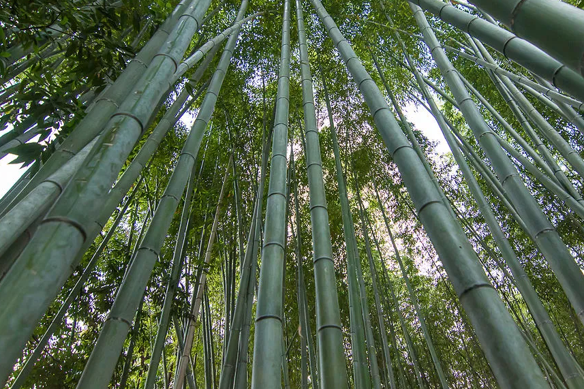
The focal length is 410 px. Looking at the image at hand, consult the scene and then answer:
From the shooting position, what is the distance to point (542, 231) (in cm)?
154

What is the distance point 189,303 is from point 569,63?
328cm

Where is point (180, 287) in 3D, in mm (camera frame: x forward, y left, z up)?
(3503, 902, -767)

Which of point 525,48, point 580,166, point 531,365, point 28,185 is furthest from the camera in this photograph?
point 580,166

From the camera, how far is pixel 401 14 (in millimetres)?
4924

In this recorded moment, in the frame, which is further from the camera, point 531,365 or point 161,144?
point 161,144

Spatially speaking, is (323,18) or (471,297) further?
(323,18)

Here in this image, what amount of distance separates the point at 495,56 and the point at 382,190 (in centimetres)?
236

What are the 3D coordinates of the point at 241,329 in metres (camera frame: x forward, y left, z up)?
(2.44, 0.28, -0.78)

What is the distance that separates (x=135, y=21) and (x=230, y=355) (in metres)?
1.79

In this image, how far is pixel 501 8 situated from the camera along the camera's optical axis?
0.86 meters

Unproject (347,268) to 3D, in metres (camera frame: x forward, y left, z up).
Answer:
(2.70, -0.38, -0.49)

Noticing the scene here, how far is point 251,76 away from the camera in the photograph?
5375 millimetres

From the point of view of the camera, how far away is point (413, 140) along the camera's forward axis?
2.74 m

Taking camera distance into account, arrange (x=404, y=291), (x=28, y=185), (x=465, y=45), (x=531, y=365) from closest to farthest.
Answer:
(x=531, y=365) → (x=28, y=185) → (x=465, y=45) → (x=404, y=291)

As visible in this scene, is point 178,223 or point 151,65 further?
point 178,223

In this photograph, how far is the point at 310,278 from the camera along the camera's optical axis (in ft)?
16.9

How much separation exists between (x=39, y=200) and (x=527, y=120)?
11.7 ft

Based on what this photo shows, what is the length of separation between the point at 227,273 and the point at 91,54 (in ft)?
7.01

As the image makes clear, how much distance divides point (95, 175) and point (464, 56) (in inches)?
110

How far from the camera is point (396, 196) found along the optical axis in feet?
18.3

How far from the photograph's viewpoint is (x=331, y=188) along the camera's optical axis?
5.76 meters

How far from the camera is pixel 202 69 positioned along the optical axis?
11.3 feet
